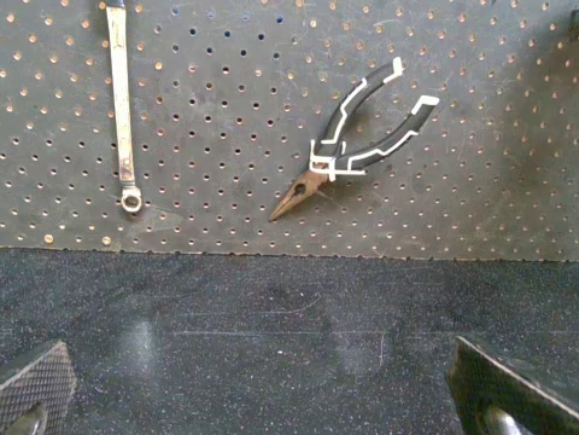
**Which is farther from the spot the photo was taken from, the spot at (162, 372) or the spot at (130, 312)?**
The spot at (130, 312)

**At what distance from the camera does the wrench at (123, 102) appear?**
About 29 cm

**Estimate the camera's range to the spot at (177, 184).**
About 34 cm

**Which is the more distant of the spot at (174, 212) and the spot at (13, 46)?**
The spot at (174, 212)

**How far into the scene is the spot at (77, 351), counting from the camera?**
About 26 cm

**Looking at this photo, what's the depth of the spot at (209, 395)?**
About 25 cm

